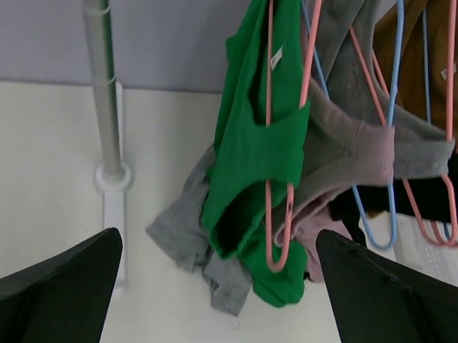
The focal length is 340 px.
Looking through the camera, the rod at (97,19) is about 26 cm away.
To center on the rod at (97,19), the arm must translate left.
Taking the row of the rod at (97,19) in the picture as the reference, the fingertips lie below it.
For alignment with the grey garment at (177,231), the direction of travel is left.
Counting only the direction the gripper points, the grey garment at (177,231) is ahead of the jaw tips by 22 cm.
